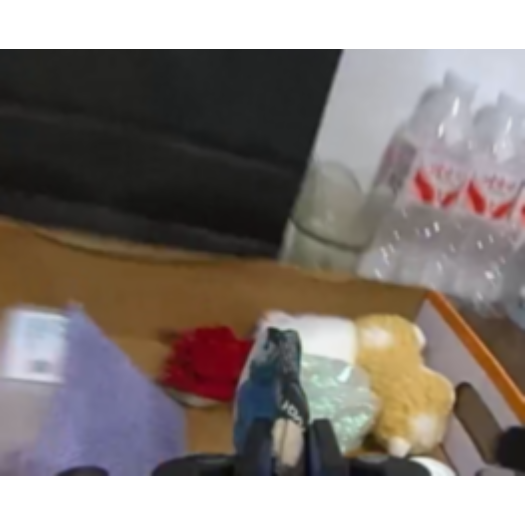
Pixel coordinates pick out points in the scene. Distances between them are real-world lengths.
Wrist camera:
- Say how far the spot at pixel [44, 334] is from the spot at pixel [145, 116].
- 185 millimetres
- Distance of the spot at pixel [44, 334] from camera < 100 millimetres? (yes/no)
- no
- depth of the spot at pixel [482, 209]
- 516 millimetres
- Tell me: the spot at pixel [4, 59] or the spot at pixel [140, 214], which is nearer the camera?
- the spot at pixel [4, 59]
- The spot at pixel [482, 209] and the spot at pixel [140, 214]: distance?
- 312 millimetres
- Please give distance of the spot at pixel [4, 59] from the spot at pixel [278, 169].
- 210 millimetres
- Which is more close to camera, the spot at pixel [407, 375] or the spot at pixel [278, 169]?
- the spot at pixel [407, 375]
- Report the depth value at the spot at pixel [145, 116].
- 386 millimetres
